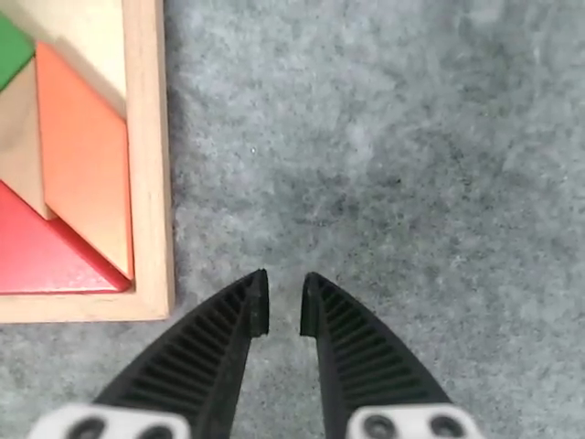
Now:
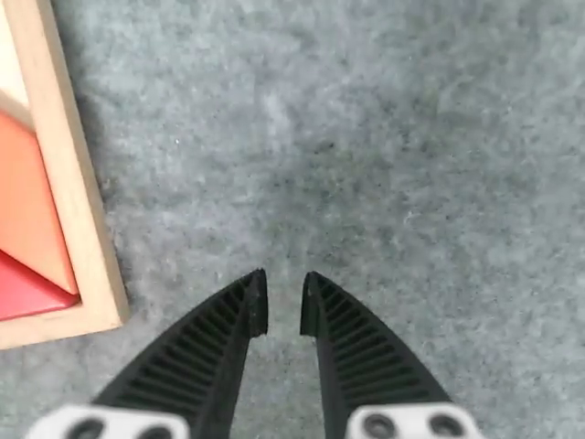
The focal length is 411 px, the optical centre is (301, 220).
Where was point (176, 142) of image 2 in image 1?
[252, 150]
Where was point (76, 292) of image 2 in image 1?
[132, 278]
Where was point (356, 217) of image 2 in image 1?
[408, 252]
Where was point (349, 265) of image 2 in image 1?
[392, 296]
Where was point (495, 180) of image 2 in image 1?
[541, 241]
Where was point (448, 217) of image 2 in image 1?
[491, 267]
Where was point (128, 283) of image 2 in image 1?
[180, 278]
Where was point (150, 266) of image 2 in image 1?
[203, 264]
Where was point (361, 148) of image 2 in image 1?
[425, 189]
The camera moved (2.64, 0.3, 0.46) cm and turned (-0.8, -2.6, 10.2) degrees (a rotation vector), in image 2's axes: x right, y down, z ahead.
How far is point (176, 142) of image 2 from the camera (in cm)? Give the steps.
In image 1: (252, 150)
Lens distortion: small
With the camera's turn undone = (252, 150) rotated by (0.8, 2.6, -10.2) degrees = (259, 153)
Parallax in x = 259 − 176 = 83 px
Pixels from centre = 259 − 301 = -42 px
Depth = (focal length × move right − pixels from centre × move ahead) ÷ parallax = (411 × 2.64 − (-42) × 0.46) ÷ 83 = (1085.04 − (-19.32)) ÷ 83 = 1104.36 ÷ 83 = 13.3 cm
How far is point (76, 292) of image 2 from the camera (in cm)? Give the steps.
In image 1: (132, 278)
Lens distortion: small
With the camera's turn undone = (132, 278) rotated by (0.8, 2.6, -10.2) degrees = (166, 298)
Parallax in x = 166 − 76 = 90 px
Pixels from centre = 166 − 301 = -135 px
Depth = (focal length × move right − pixels from centre × move ahead) ÷ parallax = (411 × 2.64 − (-135) × 0.46) ÷ 90 = (1085.04 − (-62.1)) ÷ 90 = 1147.14 ÷ 90 = 12.7 cm
